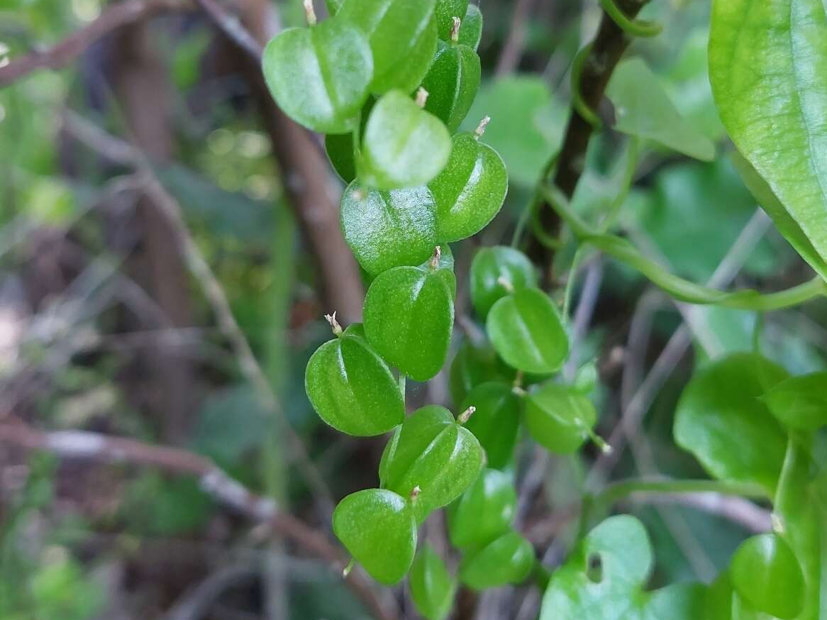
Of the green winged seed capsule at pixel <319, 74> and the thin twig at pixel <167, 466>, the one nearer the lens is the green winged seed capsule.
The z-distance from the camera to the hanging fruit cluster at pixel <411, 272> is 98 millimeters.
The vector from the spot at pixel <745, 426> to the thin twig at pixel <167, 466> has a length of 117 millimeters.
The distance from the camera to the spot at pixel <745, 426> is 151 millimeters.
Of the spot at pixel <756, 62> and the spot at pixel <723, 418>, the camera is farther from the spot at pixel <723, 418>.
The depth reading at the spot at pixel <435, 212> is 100 millimeters.
